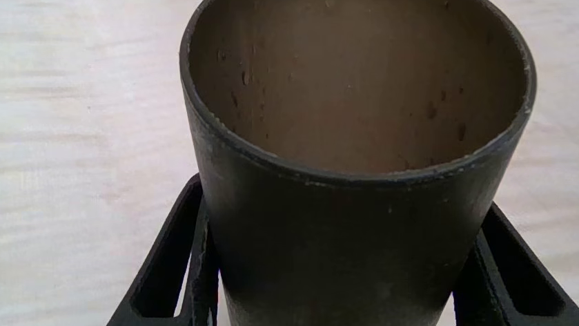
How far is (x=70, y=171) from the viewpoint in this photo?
0.198 m

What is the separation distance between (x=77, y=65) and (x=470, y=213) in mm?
243

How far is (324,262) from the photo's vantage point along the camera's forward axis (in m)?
0.070

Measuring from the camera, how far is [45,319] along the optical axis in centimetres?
15.0

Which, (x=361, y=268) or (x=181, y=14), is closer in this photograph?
(x=361, y=268)

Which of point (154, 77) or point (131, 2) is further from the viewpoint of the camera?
point (131, 2)

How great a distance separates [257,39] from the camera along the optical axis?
0.105 metres

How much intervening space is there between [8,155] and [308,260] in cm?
18.3

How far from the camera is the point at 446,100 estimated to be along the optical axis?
102mm

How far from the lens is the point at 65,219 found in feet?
0.590

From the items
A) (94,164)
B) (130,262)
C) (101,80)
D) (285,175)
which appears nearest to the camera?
(285,175)

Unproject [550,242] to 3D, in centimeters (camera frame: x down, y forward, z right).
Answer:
(3.8, 21.3, 12.5)

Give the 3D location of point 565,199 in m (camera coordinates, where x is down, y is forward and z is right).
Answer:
(0.019, 0.237, 0.146)

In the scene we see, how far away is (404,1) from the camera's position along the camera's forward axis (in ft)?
0.341

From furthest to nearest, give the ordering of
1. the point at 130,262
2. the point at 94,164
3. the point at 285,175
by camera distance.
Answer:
1. the point at 94,164
2. the point at 130,262
3. the point at 285,175

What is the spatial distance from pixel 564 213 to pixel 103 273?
221 millimetres

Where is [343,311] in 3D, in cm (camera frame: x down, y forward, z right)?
(2.6, 7.8, 0.9)

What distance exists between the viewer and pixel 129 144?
21.7cm

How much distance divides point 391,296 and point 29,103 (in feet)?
0.712

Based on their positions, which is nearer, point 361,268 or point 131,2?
point 361,268

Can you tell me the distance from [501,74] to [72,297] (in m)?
0.152

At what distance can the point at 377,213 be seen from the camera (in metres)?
0.062

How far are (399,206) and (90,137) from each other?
0.191m
